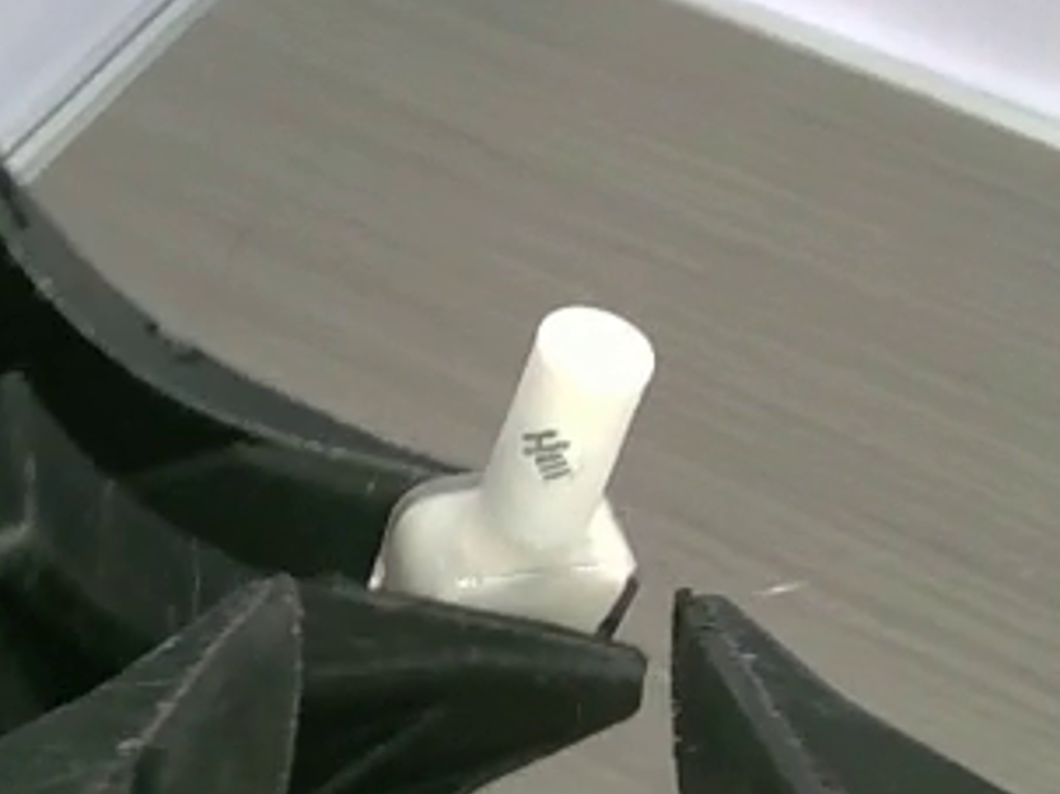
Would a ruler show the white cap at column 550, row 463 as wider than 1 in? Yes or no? No.
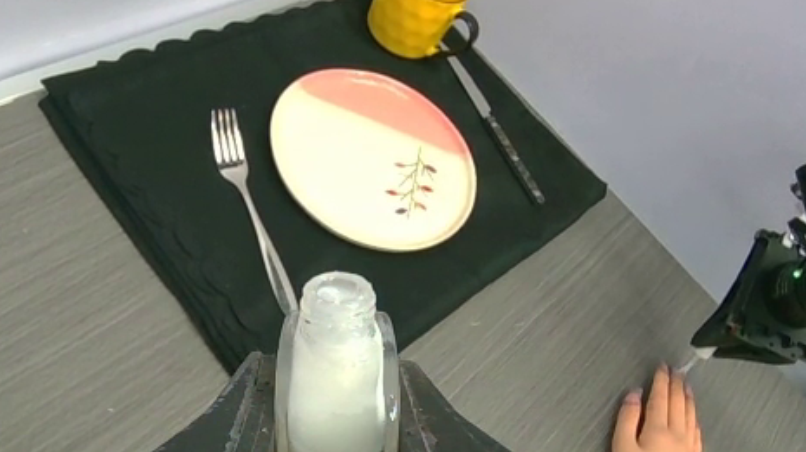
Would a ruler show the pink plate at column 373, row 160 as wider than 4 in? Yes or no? Yes.
